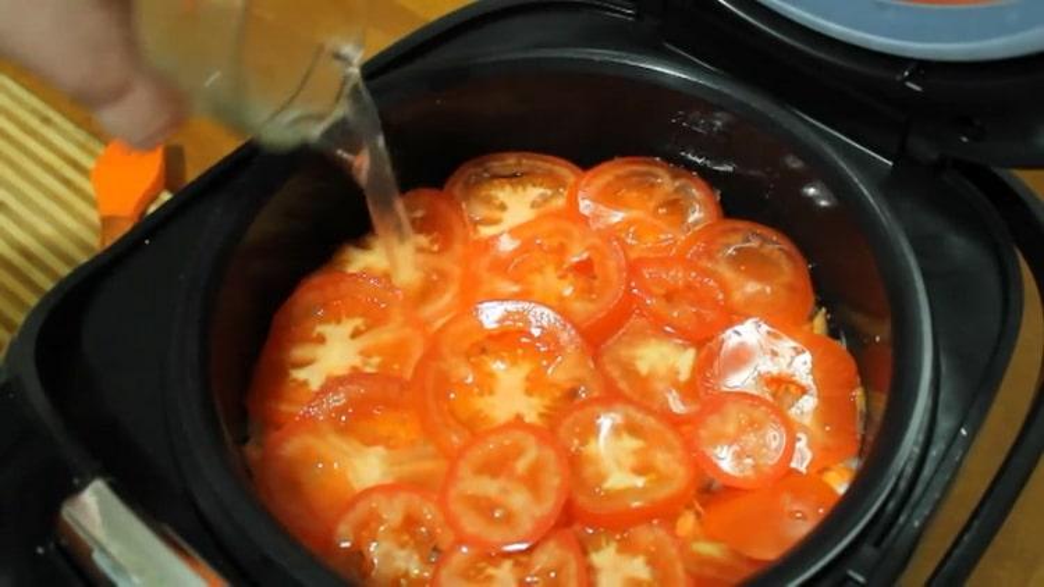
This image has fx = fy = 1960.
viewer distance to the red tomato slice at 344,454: 63.3 centimetres
